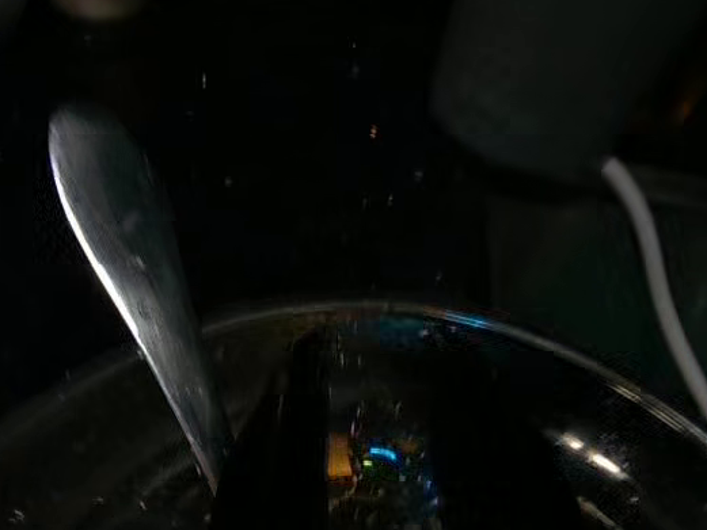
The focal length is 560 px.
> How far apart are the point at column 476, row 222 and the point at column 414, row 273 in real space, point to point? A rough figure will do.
5 cm
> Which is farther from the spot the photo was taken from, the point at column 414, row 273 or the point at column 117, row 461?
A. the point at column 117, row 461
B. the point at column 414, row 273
B
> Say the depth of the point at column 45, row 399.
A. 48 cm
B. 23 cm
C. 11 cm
C
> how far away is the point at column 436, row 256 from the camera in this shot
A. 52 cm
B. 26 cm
B
